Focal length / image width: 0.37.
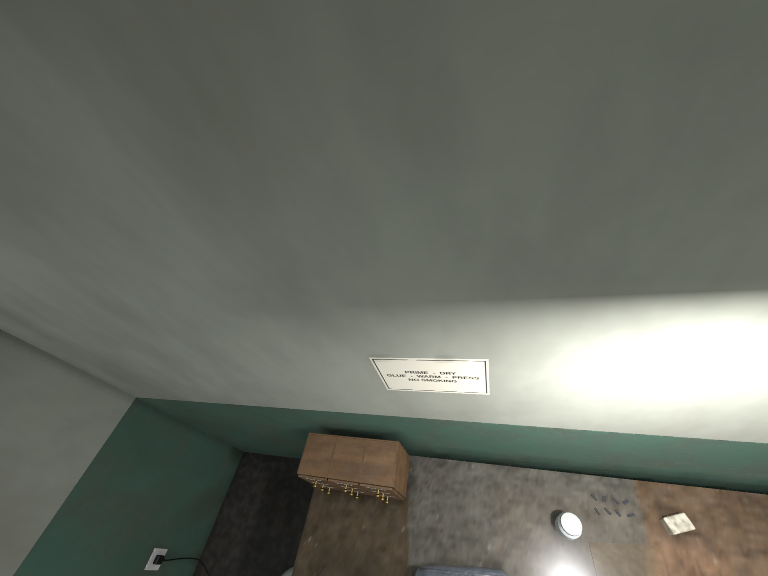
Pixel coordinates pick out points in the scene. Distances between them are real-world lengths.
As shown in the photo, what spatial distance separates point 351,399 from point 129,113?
3.066 feet

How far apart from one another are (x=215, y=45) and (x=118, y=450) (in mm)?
1828

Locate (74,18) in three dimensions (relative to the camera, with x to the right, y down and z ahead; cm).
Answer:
(-33.8, -29.4, 33.8)

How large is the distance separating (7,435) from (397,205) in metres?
1.648

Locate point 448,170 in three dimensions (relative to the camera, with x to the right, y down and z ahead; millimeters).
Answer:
(83, -152, 399)

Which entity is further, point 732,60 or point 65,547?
point 65,547

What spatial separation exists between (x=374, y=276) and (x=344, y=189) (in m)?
0.182

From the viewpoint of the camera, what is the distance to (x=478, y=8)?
0.921 feet

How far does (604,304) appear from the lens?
53.6cm

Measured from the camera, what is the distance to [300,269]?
0.594 meters

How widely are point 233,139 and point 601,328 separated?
0.692 m

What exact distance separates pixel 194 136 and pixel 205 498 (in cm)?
221.2

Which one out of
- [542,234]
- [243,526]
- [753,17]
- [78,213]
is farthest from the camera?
[243,526]

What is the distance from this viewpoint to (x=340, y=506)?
1301 mm

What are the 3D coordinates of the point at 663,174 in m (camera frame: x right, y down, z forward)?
(0.327, -0.133, 0.362)

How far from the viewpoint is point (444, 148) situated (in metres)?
0.379

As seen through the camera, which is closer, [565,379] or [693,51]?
[693,51]

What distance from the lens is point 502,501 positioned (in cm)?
117.4

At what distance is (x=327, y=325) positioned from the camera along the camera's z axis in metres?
0.732

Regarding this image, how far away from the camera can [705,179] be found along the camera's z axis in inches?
14.11

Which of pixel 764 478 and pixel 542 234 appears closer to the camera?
pixel 542 234

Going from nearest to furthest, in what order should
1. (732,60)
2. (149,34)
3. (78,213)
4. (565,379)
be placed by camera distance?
(732,60)
(149,34)
(78,213)
(565,379)

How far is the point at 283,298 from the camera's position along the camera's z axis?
677mm
